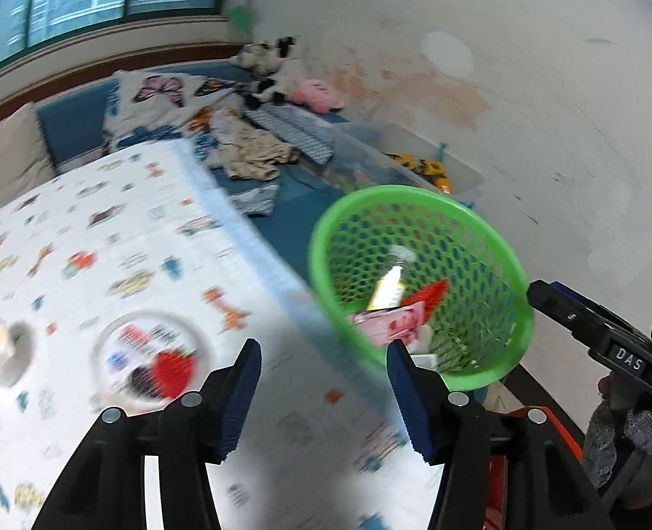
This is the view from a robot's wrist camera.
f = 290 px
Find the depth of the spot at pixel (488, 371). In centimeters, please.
approx. 22 centimeters
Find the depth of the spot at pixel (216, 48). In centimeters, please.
approx. 111 centimeters
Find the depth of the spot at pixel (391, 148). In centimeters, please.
approx. 98 centimeters
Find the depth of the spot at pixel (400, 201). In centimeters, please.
approx. 37 centimeters
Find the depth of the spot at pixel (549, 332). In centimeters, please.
approx. 77 centimeters
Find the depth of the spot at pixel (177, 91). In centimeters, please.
approx. 84 centimeters
